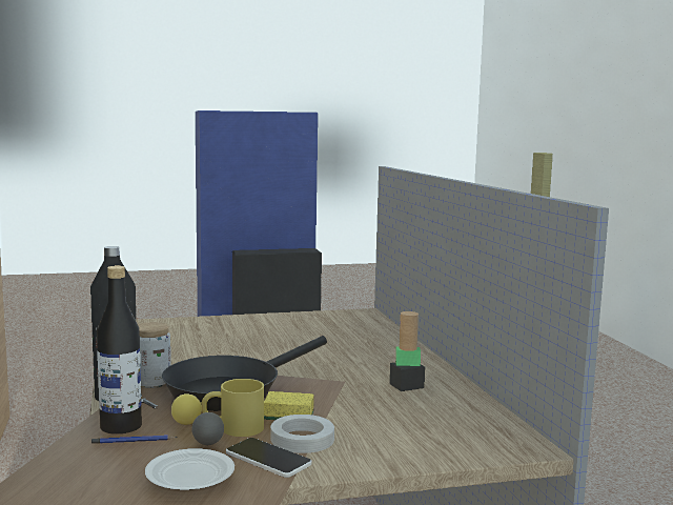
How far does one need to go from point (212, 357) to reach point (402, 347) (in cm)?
42.0

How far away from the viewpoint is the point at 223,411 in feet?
4.439

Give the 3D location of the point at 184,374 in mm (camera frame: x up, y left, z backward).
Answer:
(-263, 329, -1602)

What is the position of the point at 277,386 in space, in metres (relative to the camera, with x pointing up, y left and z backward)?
(-0.289, 0.128, -1.602)

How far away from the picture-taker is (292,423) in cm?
137.1

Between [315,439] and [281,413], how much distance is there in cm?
14.9

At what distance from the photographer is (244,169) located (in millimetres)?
2731

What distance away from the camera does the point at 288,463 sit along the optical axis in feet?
4.026

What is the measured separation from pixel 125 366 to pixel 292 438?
12.84 inches

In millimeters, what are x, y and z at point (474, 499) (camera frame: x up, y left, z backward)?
(-548, -307, -1673)

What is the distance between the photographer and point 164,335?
61.75 inches

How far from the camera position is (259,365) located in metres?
1.628

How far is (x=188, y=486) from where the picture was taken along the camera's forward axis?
44.60 inches

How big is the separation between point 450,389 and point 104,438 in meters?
0.727

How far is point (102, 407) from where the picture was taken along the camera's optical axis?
4.390 feet

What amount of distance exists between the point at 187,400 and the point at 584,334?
709 mm

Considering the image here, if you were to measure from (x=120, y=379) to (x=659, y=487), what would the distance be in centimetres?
194.6

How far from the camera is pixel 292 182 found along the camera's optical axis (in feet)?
9.148
